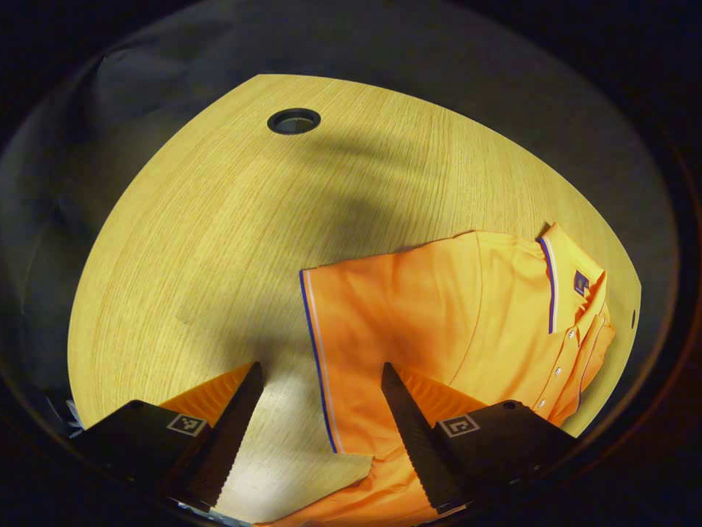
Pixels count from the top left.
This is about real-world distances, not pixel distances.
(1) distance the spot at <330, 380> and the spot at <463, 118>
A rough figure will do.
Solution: approx. 391 mm
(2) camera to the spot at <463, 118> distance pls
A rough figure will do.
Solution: approx. 249 mm
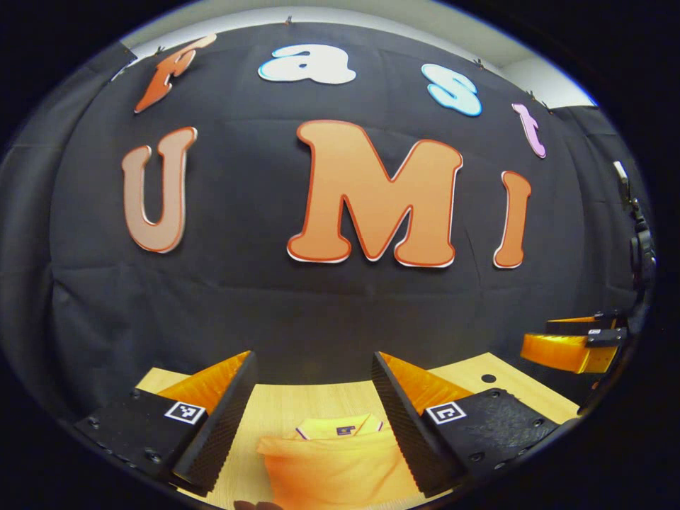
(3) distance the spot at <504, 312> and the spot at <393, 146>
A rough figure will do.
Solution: approx. 651 mm
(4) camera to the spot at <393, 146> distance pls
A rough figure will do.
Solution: approx. 416 mm
